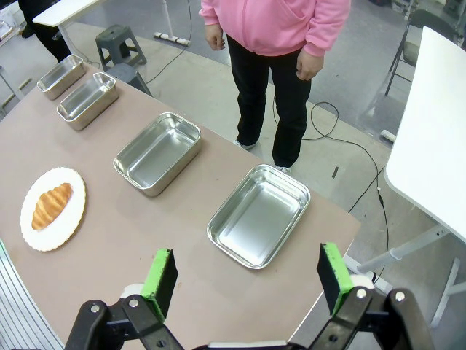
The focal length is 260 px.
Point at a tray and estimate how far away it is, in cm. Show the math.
Position in the image: (255, 222)
Edge pixels: (230, 194), (288, 235)
Apparent size = √((288 - 230)² + (235 - 194)²) = 71 px
Physical size ≈ 13.0 cm
Distance from the camera = focal length · physical size / apparent size = 260 · 13.0 / 71 = 47.6 cm
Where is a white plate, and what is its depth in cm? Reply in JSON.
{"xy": [46, 240], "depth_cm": 49.0}
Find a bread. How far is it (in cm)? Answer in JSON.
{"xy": [52, 202], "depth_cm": 51.9}
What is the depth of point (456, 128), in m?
0.623
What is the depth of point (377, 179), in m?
1.536
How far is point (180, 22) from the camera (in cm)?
258.3
